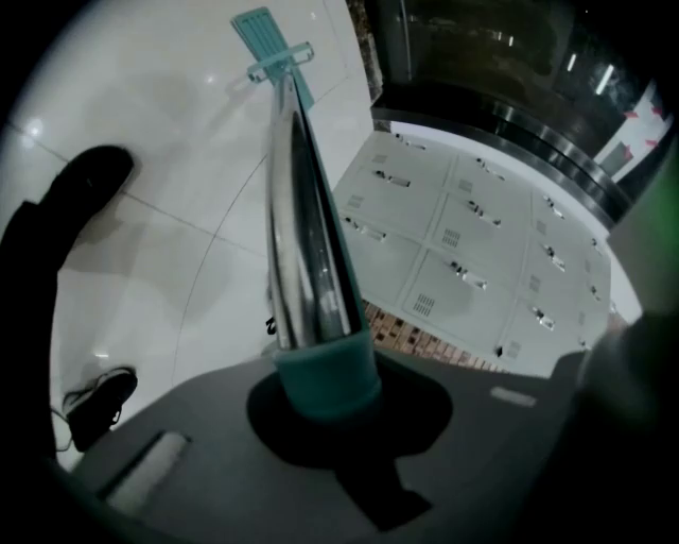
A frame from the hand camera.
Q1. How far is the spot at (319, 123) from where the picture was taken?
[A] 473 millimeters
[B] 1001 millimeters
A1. A

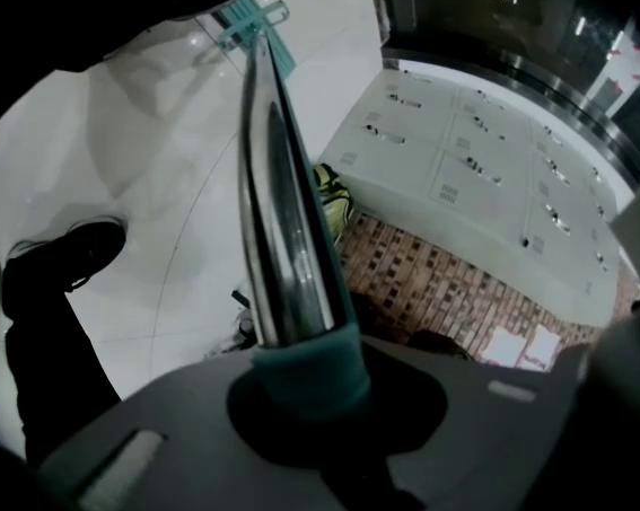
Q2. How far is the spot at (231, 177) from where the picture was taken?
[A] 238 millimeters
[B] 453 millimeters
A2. B

